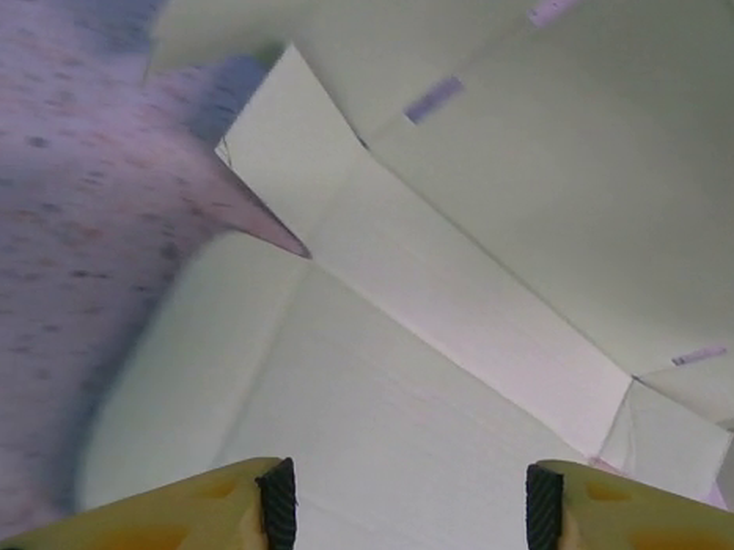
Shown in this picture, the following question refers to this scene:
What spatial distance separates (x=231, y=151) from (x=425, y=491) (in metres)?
0.11

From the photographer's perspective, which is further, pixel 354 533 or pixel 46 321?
pixel 354 533

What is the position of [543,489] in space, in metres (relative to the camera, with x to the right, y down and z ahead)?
(0.024, 0.030, 0.084)

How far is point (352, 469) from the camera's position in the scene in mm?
173

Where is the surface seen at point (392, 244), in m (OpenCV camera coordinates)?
(0.009, -0.010, 0.207)

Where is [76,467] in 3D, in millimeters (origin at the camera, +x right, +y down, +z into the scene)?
(-62, 41, 133)

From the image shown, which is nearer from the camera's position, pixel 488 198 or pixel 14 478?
pixel 14 478

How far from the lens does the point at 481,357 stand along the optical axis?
0.22 meters

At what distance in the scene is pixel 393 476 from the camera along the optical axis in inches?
7.08

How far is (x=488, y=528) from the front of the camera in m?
0.20

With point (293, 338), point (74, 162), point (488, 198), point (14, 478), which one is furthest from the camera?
point (488, 198)

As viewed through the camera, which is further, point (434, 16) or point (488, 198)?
point (488, 198)

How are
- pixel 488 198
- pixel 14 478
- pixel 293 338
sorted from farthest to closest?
pixel 488 198
pixel 293 338
pixel 14 478

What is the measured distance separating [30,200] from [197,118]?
0.05 meters

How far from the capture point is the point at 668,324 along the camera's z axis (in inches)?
8.86

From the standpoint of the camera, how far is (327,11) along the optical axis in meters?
0.16

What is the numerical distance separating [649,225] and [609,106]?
4.8cm

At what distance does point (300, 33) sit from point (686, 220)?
12.7cm

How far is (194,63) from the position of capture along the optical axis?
0.18m

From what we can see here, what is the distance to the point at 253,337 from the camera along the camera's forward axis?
0.17 metres

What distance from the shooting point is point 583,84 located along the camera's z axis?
15.7cm

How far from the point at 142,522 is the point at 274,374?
0.10 m

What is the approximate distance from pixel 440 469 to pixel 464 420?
20 millimetres
